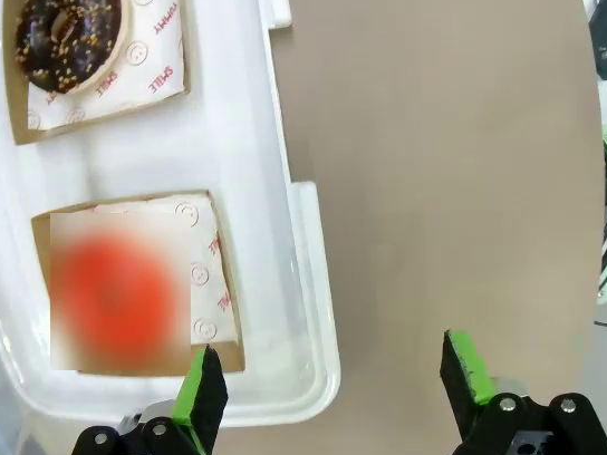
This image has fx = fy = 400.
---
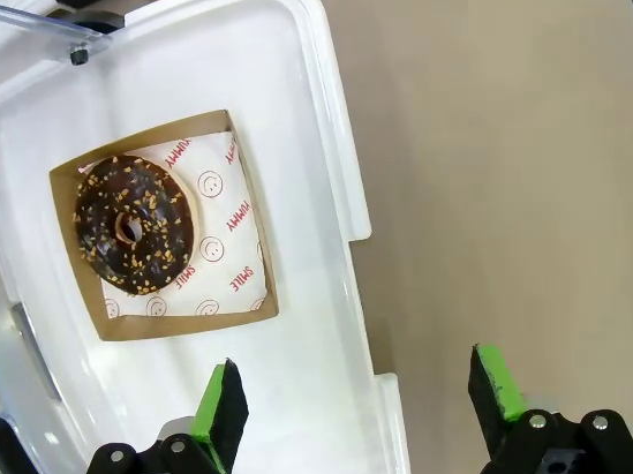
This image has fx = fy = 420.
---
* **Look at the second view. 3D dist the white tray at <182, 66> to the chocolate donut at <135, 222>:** 4.2 inches
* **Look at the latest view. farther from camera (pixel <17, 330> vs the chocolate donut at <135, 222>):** pixel <17, 330>
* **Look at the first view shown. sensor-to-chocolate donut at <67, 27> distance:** 8.6 inches
